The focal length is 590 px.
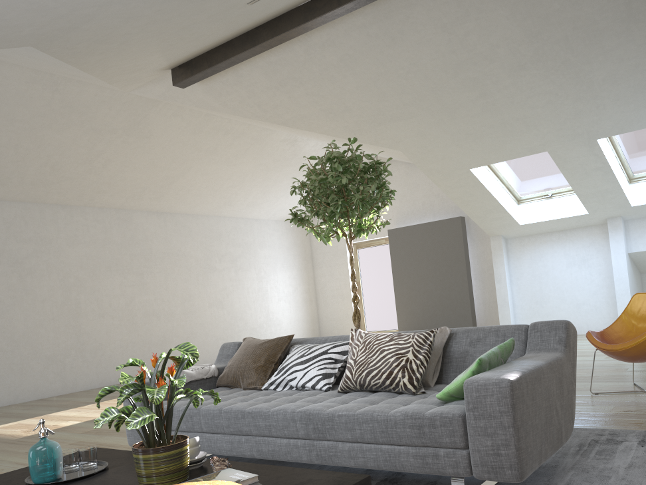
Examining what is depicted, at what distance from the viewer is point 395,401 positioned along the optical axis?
268cm

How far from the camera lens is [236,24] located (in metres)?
5.59

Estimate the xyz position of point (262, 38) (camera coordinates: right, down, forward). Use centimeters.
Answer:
(-58, -197, 595)

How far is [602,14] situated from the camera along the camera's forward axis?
5257mm

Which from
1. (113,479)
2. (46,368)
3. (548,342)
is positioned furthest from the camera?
(46,368)

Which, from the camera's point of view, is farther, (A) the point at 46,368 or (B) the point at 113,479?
(A) the point at 46,368

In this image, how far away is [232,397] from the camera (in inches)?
135

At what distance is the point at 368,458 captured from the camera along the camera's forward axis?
254cm

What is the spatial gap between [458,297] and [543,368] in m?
8.52

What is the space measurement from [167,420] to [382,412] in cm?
92

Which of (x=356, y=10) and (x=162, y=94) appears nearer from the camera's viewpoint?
(x=356, y=10)

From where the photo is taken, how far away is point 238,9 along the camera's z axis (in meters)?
5.01

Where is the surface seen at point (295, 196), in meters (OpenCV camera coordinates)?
(-0.54, -0.91, 11.98)

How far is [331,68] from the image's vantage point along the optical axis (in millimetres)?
6470

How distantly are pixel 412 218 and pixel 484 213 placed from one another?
9.51ft

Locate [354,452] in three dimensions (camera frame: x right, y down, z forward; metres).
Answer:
(0.14, 0.94, 2.58)

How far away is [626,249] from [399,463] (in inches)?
291

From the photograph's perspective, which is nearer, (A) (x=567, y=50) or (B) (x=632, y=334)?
(B) (x=632, y=334)

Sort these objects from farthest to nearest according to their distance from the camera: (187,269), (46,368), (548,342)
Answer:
1. (187,269)
2. (46,368)
3. (548,342)

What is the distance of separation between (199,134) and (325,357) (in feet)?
20.0

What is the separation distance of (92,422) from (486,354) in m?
4.57

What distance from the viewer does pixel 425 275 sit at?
11257 millimetres

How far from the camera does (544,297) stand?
9288 mm
